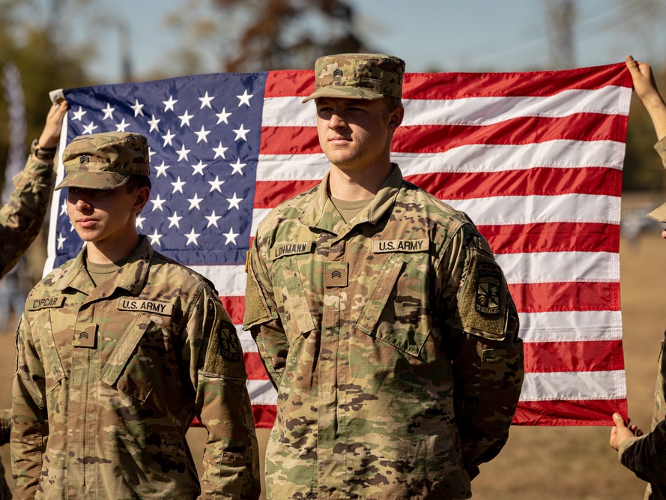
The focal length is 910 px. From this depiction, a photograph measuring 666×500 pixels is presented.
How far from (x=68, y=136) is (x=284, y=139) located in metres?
1.37

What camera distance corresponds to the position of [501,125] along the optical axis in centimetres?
530

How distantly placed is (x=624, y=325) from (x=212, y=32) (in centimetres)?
2718

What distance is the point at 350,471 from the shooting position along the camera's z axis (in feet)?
10.8

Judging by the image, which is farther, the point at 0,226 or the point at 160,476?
the point at 0,226

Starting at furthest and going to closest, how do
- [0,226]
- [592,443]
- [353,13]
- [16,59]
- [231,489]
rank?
1. [353,13]
2. [16,59]
3. [592,443]
4. [0,226]
5. [231,489]

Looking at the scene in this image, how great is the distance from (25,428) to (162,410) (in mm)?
630

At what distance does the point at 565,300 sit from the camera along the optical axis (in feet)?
16.7

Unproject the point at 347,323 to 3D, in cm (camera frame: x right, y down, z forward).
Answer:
(6, 27, 337)

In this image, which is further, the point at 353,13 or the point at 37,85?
the point at 353,13

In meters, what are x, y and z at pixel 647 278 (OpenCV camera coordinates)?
(8.88, 0.80, 25.72)

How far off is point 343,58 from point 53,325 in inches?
61.2

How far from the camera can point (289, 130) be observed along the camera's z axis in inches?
217

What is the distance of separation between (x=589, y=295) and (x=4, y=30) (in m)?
29.9

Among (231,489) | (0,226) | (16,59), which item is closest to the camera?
(231,489)

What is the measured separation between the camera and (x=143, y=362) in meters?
3.47

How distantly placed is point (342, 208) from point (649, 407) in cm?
757

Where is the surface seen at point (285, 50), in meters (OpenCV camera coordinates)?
(-1.78, -7.39, 33.57)

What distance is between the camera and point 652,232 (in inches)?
2060

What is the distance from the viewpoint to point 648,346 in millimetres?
14209

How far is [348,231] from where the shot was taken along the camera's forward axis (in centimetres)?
341

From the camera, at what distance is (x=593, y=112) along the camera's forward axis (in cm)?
519

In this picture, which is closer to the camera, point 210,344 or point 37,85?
point 210,344
